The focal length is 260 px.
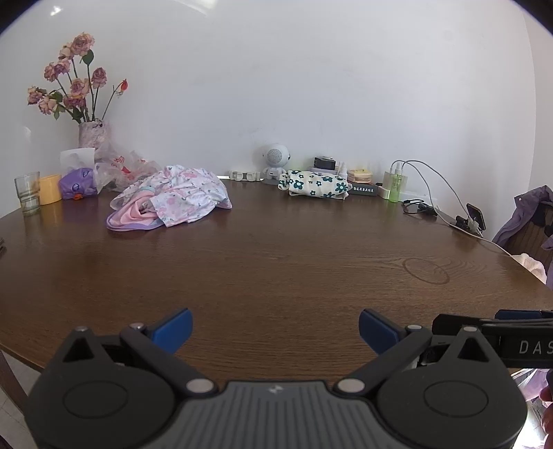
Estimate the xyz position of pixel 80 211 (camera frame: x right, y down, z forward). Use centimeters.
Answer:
(-45.8, -8.8, 46.8)

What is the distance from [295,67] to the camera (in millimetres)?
690

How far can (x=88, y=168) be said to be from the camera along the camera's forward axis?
0.556 metres

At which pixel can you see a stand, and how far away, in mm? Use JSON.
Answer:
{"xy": [475, 214], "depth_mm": 544}

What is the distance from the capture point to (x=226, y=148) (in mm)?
810

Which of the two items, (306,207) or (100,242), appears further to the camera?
(306,207)

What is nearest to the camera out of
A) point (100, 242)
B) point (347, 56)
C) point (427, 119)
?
point (100, 242)

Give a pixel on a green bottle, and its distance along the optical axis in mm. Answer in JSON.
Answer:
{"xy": [396, 186], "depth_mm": 726}

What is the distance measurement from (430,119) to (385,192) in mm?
375

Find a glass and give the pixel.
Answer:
[27,193]

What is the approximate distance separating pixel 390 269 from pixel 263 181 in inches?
22.24

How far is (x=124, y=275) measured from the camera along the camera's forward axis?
0.263m

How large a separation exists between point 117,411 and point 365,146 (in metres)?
0.921

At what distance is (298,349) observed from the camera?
195 millimetres

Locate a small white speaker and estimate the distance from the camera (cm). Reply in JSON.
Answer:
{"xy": [274, 159], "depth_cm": 76.1}

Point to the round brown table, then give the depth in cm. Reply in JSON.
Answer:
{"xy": [276, 262], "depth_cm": 32.4}

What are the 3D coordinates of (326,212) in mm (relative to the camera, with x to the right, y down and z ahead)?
(107, -78, 544)

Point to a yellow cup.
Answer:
(50, 189)

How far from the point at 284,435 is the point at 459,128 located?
1.127 m

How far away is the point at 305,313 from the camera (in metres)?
0.236

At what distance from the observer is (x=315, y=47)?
25.78 inches

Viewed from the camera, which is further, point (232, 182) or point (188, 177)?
point (232, 182)

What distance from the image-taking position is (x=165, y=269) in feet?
0.937
